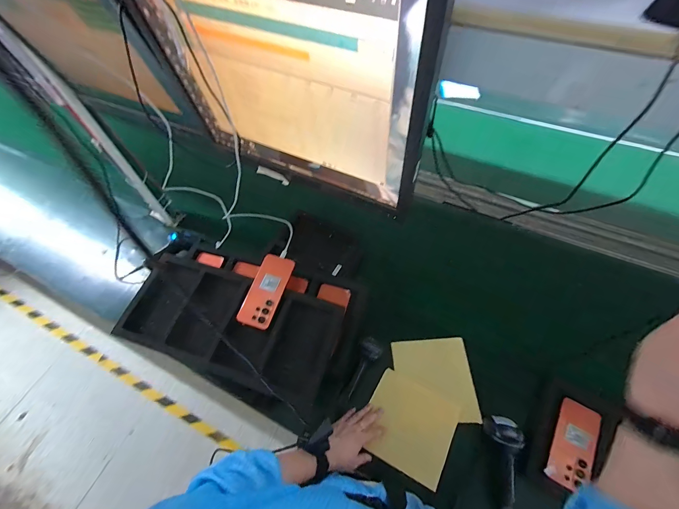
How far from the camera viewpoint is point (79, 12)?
1.345 feet

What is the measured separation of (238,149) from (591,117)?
0.447 meters

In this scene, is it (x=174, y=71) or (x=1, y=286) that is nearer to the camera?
(x=174, y=71)

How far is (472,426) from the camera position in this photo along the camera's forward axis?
68.5 cm

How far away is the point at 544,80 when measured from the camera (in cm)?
28.0

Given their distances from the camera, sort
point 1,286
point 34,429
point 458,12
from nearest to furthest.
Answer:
point 458,12 → point 34,429 → point 1,286

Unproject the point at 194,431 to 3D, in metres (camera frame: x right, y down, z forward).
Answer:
(-0.651, 0.795, 1.376)

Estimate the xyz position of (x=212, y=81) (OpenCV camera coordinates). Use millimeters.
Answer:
(-162, -220, 390)

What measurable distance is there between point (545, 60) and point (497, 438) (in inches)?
25.79

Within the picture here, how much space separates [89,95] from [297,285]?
2.044 ft

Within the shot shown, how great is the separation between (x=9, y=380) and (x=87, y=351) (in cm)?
32.4

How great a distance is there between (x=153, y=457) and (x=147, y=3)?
64.01 inches

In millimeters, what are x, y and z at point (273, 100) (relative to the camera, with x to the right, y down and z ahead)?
(-84, -193, 386)

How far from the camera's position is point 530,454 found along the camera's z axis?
0.645 m

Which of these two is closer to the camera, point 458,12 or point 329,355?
point 458,12

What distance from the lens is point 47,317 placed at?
68.69 inches

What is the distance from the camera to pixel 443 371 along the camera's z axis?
0.742 metres

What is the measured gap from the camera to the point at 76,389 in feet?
4.877

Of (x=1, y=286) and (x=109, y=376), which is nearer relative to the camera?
(x=109, y=376)

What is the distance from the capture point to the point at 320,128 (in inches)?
15.33

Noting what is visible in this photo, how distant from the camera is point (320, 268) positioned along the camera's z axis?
813mm

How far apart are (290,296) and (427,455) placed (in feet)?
1.509

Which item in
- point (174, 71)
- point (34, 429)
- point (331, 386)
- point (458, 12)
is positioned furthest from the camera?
point (34, 429)
